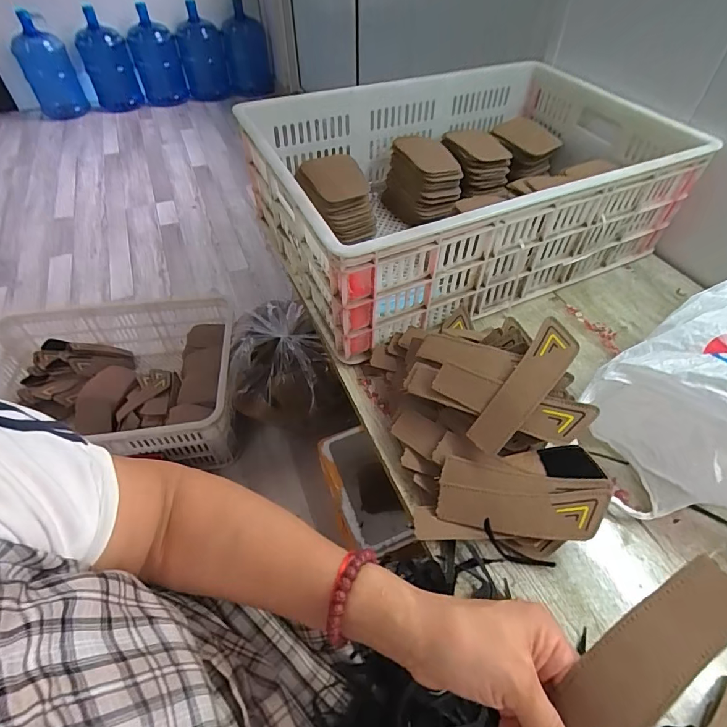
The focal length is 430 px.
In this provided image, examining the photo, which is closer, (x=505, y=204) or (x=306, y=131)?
(x=505, y=204)

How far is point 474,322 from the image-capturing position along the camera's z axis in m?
0.63

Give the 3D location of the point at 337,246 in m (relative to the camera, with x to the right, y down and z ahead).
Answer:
(-0.026, -0.117, 0.427)

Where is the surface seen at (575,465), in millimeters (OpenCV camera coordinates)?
(205, 99, 409)

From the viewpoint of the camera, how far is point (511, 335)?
478 mm

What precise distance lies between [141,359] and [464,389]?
1254 mm

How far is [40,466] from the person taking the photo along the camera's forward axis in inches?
8.09

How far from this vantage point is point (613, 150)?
738mm

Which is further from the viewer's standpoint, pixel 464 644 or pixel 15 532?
pixel 464 644

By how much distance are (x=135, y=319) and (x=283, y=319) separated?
54.2 centimetres

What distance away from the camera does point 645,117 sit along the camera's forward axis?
676mm

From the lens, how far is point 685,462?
1.518ft

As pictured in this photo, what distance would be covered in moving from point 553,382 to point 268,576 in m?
0.30

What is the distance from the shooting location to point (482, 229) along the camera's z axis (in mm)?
498

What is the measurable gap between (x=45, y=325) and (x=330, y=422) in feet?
3.04

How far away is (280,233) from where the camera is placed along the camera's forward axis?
68.8 cm

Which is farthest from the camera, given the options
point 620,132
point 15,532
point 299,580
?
point 620,132

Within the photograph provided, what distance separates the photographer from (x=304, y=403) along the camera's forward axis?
97.4 centimetres

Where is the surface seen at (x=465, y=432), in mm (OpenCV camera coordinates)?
(105, 71, 434)

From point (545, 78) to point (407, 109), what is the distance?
292 millimetres

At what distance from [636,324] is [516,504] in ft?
1.33

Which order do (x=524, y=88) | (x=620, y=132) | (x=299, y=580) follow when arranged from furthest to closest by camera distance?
(x=524, y=88)
(x=620, y=132)
(x=299, y=580)

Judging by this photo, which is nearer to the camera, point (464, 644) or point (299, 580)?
point (464, 644)
